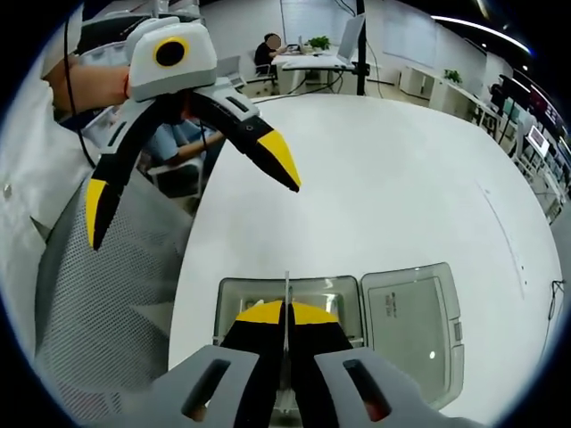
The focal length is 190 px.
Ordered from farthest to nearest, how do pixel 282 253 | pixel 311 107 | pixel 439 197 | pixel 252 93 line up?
1. pixel 252 93
2. pixel 311 107
3. pixel 439 197
4. pixel 282 253

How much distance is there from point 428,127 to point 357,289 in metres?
0.566

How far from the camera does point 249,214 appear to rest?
25.0 cm

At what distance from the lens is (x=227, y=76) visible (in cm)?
197.0

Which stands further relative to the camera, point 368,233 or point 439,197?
point 439,197

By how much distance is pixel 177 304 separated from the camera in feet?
0.584

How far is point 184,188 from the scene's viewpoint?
0.786 m

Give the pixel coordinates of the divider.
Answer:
(285, 289)

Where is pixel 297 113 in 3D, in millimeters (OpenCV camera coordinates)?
(30, -275, 442)

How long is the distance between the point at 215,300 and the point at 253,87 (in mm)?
4197

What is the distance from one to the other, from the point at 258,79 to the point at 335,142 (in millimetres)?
4360

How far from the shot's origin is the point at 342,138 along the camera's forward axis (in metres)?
0.350

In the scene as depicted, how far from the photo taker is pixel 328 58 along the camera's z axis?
605mm

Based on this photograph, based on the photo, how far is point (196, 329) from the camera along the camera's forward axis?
161 millimetres

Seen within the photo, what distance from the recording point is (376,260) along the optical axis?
19.4 cm

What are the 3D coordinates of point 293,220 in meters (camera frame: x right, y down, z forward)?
(0.010, 0.003, 0.238)

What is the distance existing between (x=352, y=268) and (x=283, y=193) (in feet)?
0.464

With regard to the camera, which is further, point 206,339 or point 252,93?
point 252,93
